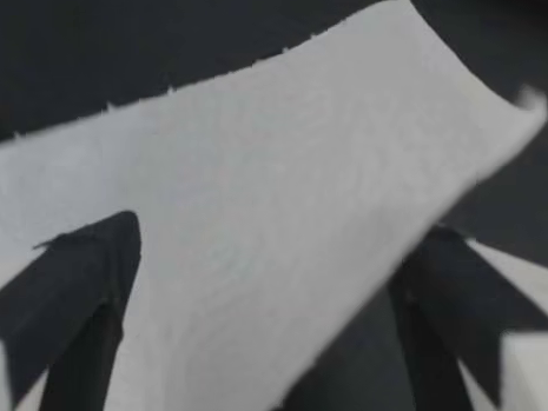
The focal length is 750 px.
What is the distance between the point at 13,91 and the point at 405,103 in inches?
4.82

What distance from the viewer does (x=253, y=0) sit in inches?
9.89

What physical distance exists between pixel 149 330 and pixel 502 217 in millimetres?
115

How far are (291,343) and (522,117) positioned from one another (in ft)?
0.363

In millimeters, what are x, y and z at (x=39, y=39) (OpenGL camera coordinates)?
(-73, 52, -234)

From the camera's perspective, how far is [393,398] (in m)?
0.212

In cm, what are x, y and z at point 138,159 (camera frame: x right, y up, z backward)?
(-4.0, 1.4, -22.2)

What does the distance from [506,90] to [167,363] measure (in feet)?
0.473

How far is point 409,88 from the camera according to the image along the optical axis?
24.6 cm

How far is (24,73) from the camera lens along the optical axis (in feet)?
0.751

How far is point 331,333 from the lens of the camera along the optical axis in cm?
21.4

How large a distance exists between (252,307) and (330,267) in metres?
0.026

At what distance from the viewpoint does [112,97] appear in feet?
0.756

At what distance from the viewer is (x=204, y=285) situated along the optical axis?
21.1cm

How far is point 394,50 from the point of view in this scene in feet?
0.826

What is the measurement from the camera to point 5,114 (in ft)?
0.731

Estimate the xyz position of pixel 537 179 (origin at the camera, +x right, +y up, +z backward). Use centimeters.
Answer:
(8.5, 0.8, -24.4)

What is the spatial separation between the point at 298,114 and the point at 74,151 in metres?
0.069
